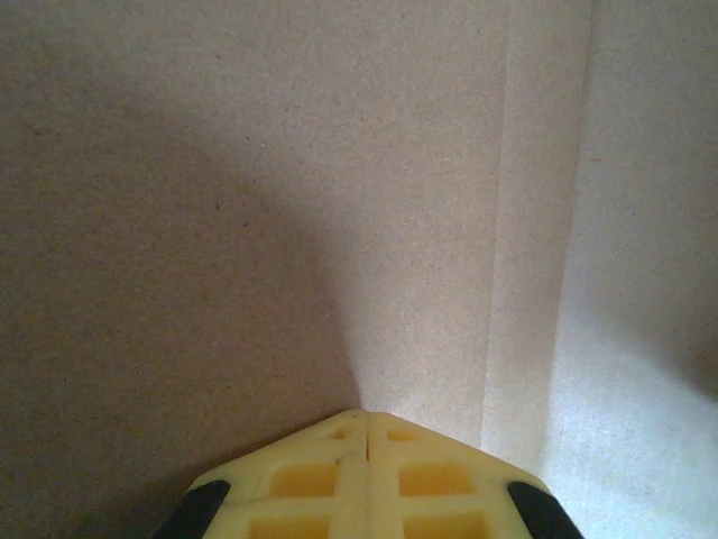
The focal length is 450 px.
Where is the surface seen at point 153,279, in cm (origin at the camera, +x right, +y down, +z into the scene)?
(-2.8, 0.1, 6.2)

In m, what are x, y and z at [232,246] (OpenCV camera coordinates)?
(-0.019, -0.004, 0.069)

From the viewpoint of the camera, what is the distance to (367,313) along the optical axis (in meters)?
0.094

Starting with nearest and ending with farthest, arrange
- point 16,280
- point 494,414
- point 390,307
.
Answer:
point 16,280 < point 390,307 < point 494,414

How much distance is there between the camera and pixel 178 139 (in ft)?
0.199

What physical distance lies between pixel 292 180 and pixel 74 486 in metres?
0.055

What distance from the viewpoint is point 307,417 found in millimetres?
87

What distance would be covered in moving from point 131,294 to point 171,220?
0.011 meters

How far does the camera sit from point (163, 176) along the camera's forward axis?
0.060 metres

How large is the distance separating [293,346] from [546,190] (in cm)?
10.1

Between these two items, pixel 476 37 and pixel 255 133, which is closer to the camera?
pixel 255 133

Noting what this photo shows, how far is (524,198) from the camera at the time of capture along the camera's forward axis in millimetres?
131

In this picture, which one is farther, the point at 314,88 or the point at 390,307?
the point at 390,307

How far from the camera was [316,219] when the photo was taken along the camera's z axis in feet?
0.262

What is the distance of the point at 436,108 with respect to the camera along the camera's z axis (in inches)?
3.82

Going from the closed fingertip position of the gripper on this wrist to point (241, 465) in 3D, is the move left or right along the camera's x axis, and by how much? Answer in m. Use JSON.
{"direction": "left", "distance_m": 0.019}

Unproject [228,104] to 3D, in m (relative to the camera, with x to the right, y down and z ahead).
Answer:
(-0.019, -0.024, 0.064)

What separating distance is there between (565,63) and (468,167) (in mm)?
58

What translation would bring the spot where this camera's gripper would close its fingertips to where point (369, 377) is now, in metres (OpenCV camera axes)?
(0.001, -0.011, 0.004)

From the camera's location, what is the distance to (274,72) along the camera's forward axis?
0.069m

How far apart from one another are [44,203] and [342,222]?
4.7cm

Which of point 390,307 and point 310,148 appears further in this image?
point 390,307

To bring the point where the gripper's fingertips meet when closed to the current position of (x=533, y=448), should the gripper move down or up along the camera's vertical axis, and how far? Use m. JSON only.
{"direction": "down", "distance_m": 0.035}

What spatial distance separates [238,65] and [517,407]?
14.2cm

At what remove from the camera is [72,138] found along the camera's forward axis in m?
0.052

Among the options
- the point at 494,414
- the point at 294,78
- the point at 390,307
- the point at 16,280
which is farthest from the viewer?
the point at 494,414

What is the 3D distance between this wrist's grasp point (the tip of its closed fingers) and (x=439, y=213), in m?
0.052
